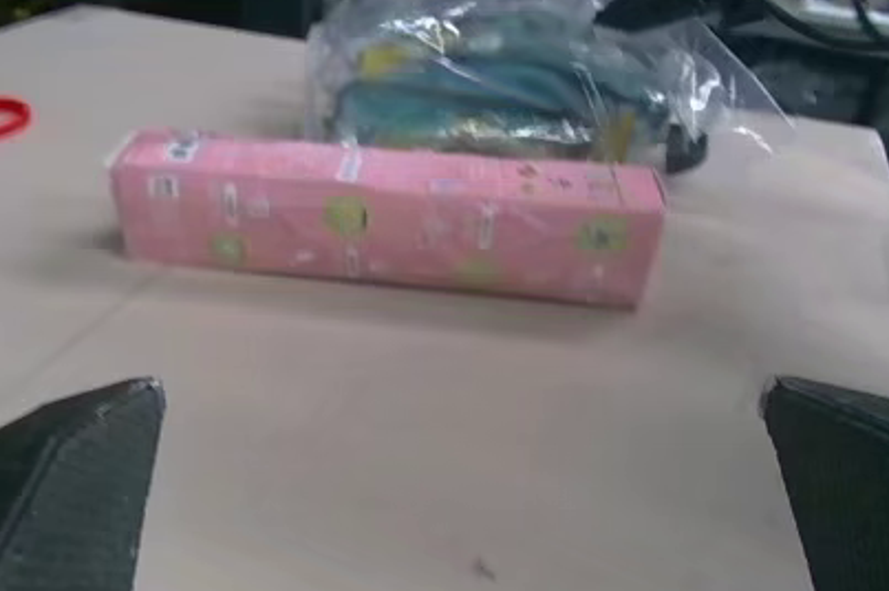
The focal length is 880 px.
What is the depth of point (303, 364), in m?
0.367
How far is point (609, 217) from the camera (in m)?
0.387
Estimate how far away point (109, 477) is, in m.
0.083
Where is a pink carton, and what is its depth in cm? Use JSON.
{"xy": [548, 228], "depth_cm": 39.5}
